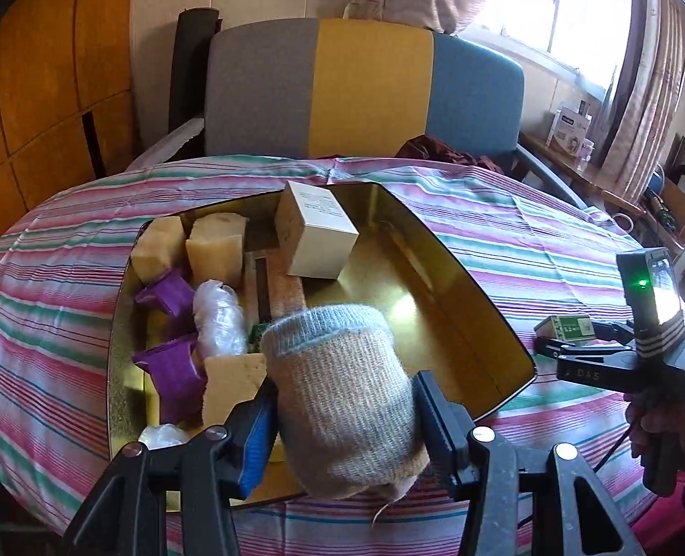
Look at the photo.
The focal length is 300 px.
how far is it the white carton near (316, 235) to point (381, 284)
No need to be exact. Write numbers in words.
nine centimetres
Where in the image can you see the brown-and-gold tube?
not in this picture
